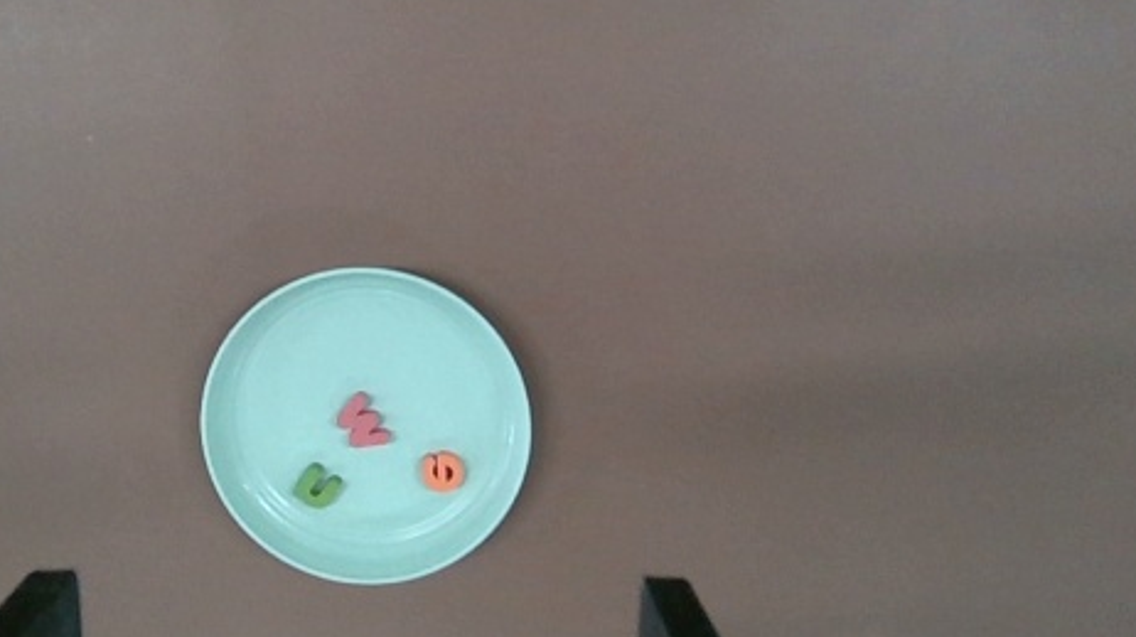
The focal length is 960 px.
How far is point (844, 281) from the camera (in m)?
0.564
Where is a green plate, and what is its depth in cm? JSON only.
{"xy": [379, 333], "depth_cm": 58.0}
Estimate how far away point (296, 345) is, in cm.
58.3
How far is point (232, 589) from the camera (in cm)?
61.8
